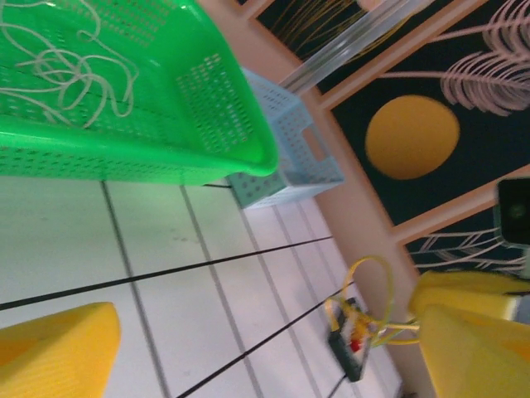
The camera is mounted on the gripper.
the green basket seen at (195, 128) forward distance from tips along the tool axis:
36 cm
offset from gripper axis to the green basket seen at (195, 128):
9 cm left, 4 cm down
